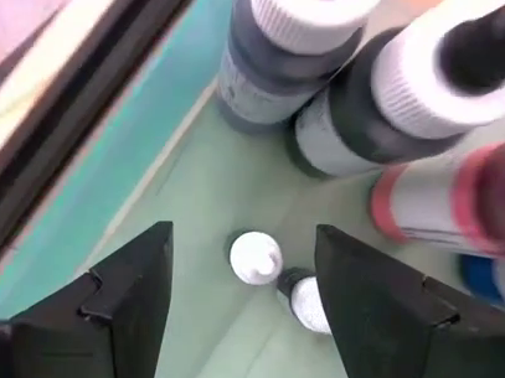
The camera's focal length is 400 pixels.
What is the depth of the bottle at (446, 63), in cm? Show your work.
Real span ≈ 2.7 cm
Edges: (425, 15), (475, 127)
Span in the image = √((475 - 425)² + (127 - 15)²) = 123 px
Depth = focal length × real span / span in the image = 400 × 2.7 / 123 = 8.8 cm
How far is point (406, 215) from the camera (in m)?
0.151
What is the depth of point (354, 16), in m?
0.085
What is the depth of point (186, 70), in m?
0.183
